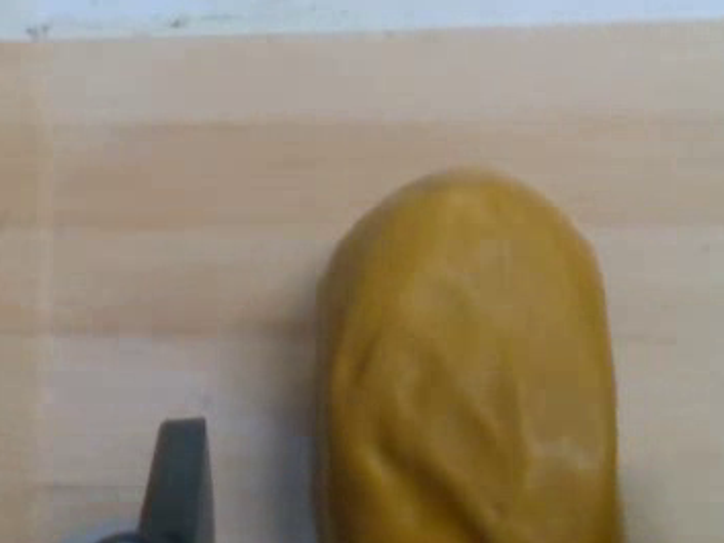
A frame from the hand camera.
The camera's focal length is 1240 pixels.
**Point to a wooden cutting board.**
<169, 222>

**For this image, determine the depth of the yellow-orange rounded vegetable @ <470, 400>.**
Roughly 8.0 inches from the viewpoint.

